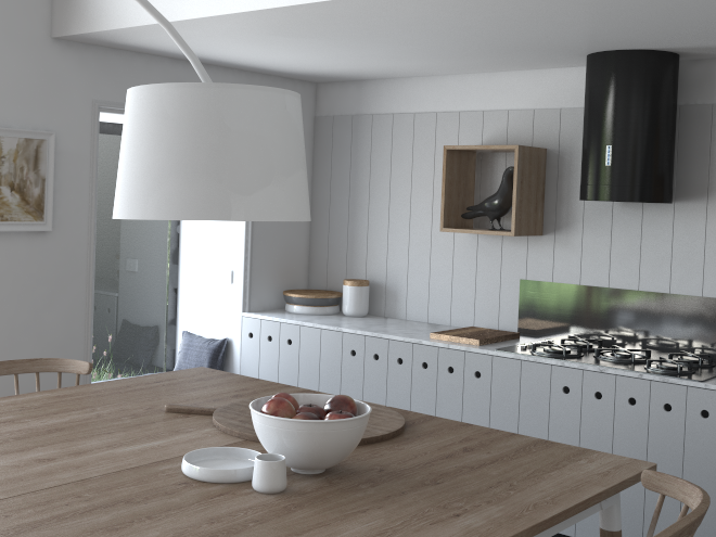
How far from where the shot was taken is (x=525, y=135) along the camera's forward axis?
5.04 metres

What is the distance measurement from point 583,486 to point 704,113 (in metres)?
2.59

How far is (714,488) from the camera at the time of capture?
12.9ft

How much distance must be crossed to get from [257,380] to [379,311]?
2127 millimetres

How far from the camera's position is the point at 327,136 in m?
5.89

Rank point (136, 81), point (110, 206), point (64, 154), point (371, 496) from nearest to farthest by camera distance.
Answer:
point (371, 496)
point (64, 154)
point (136, 81)
point (110, 206)

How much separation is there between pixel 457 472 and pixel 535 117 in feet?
9.45

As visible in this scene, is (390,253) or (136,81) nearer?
(136,81)

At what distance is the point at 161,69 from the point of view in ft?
16.3

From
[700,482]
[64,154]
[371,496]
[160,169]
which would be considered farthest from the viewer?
[64,154]

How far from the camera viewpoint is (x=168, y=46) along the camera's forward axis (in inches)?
181

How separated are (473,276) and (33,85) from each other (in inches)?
97.8

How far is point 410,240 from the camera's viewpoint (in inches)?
218

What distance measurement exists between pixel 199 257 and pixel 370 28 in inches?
92.3

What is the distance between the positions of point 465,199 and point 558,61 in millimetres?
905

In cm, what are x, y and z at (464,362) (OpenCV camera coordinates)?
(52, 45, 466)

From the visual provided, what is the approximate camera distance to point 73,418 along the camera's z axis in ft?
9.60

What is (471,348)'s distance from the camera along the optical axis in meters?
4.63

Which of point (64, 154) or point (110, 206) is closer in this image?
point (64, 154)

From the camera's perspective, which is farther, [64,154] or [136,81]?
[136,81]

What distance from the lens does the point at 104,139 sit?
545 cm

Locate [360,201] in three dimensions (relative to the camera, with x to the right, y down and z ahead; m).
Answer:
(0.01, -0.40, 5.75)

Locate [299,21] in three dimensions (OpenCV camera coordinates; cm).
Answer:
(-24, -99, 381)
